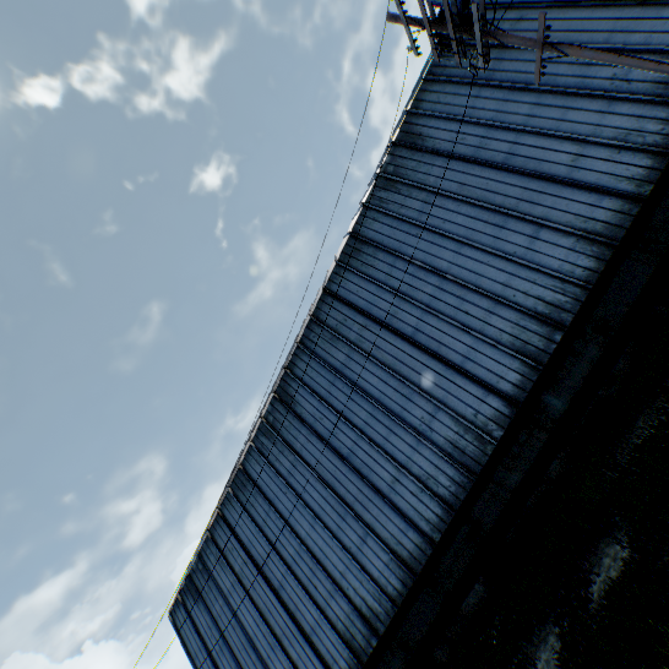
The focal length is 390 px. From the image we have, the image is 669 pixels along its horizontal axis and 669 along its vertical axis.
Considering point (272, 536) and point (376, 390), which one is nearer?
point (376, 390)

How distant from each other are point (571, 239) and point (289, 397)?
13.2m

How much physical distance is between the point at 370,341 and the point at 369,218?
5.50 meters

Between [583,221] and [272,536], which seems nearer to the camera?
[583,221]

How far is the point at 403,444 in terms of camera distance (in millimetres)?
15334

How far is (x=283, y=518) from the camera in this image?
60.4 ft

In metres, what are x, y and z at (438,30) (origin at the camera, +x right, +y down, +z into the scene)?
(2.51, -7.38, 9.20)

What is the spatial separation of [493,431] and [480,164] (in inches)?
384

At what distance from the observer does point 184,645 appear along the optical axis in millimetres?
21483

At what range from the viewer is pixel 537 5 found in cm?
1386

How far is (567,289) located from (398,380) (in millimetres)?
6659

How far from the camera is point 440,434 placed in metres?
14.5

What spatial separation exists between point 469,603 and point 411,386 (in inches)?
286

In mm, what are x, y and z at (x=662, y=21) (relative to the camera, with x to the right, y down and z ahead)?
(10028, -9584, 11711)

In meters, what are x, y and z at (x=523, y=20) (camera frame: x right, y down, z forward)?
(7.05, -11.70, 14.16)

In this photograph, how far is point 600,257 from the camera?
477 inches

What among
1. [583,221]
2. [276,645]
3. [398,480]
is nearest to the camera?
[583,221]

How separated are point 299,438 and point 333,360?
13.2 ft

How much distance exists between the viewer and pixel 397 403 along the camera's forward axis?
616 inches

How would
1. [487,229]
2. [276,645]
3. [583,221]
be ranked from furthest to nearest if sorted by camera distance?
[276,645]
[487,229]
[583,221]

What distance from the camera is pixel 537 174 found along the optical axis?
1329cm

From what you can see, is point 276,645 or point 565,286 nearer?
point 565,286

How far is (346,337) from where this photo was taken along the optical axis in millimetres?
17423
